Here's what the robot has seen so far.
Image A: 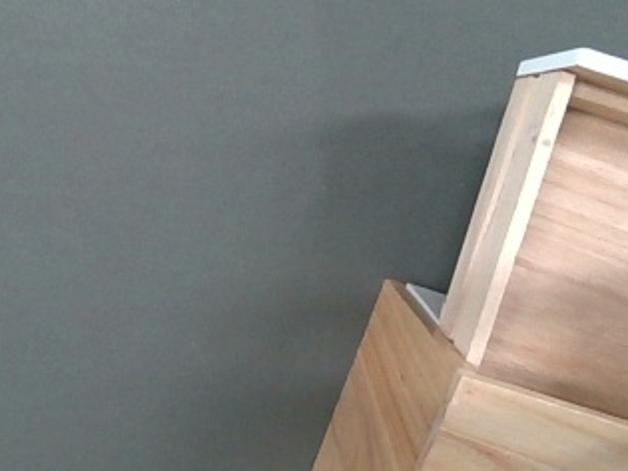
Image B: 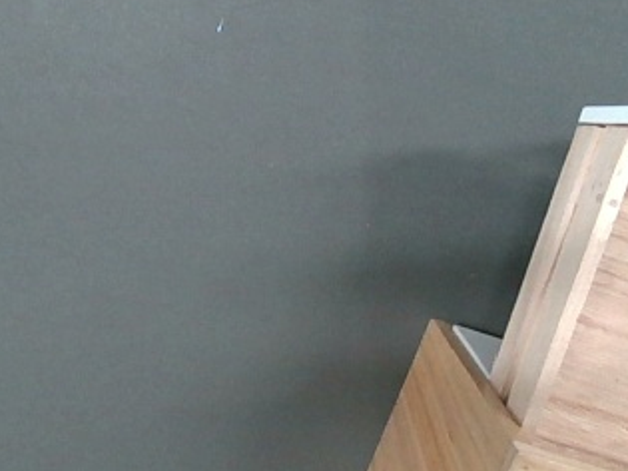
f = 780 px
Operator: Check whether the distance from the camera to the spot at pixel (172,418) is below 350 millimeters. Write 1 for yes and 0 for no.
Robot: 0
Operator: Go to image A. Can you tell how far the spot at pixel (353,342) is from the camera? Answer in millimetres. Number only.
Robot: 603
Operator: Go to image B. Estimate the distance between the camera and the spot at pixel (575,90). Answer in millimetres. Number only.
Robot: 548
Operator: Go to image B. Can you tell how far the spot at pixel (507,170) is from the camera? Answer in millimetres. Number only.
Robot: 556
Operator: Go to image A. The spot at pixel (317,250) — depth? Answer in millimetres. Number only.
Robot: 588
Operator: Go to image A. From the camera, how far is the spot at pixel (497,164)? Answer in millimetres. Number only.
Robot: 463
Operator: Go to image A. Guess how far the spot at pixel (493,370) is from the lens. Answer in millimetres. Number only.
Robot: 481
